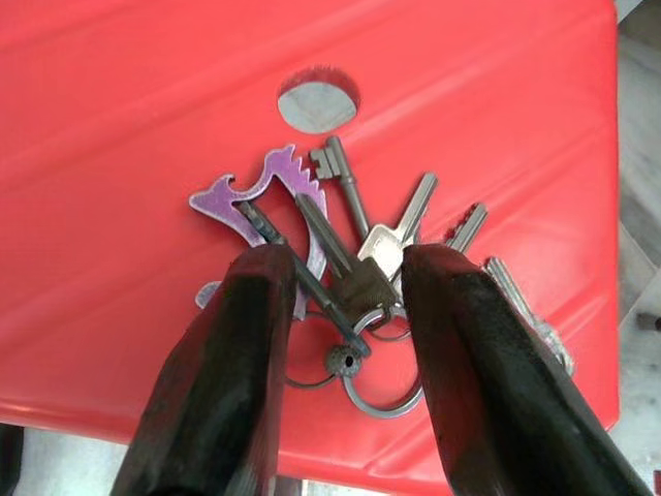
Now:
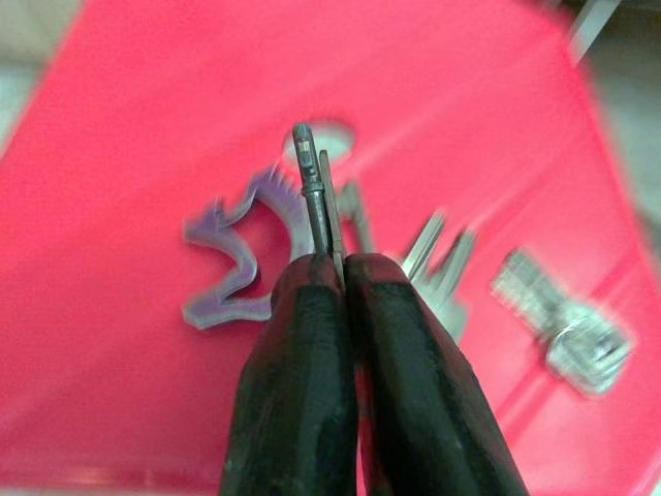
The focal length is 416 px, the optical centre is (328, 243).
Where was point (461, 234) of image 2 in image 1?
moved
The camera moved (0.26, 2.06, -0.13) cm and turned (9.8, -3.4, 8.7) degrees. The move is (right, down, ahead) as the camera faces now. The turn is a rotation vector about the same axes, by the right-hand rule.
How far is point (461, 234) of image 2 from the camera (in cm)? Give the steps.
In image 1: it moved, so can't triangulate
Depth by eye ≈ 14.6 cm
